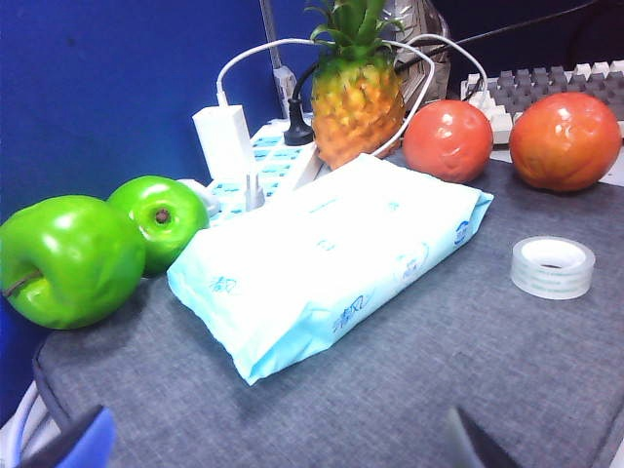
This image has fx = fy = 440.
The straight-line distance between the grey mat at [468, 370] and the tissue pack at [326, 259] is 10.0 centimetres.
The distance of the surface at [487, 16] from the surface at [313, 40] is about 26.2 centimetres.
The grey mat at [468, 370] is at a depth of 23.8 centimetres.
